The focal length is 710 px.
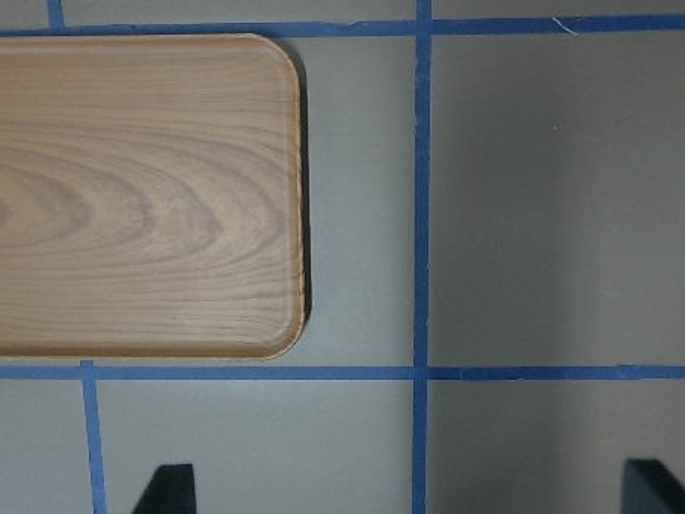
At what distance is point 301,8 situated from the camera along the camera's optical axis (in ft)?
1.477

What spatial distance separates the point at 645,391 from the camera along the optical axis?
501mm

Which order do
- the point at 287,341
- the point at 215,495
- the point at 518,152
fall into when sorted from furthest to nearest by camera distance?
the point at 215,495, the point at 287,341, the point at 518,152

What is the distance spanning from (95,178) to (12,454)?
0.730 feet

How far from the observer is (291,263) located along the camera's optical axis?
0.489 m

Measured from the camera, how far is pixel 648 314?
0.487 metres

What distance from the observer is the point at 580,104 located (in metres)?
0.455

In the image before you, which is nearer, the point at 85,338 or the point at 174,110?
the point at 174,110

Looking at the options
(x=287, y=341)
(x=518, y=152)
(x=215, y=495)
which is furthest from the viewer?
(x=215, y=495)

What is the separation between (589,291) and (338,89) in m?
0.220

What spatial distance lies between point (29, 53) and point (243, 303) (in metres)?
0.219

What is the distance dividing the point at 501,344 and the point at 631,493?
14.40 inches

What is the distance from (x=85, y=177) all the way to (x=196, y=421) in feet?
0.630

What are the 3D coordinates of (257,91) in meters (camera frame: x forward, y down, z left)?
(0.462, -0.110, 0.056)

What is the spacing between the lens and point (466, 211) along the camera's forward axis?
47.6 centimetres

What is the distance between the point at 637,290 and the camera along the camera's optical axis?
483 mm

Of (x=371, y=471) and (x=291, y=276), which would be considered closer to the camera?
(x=291, y=276)

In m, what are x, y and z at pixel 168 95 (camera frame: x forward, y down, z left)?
(0.467, -0.107, 0.116)

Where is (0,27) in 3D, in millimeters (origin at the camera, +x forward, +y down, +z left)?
(463, -151, 225)

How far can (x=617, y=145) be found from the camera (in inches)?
18.12

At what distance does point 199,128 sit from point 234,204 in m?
0.055

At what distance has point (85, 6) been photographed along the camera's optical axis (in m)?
0.457

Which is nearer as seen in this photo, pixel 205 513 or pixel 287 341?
pixel 287 341
